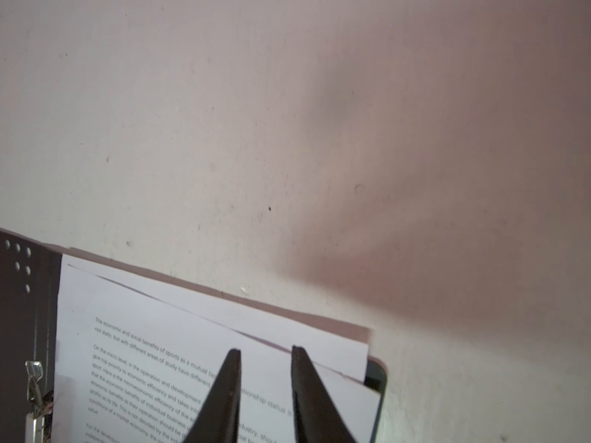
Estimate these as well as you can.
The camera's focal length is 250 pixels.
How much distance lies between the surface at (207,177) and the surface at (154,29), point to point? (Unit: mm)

91

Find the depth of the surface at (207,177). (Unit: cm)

13.4

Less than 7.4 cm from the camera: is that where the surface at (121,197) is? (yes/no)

no

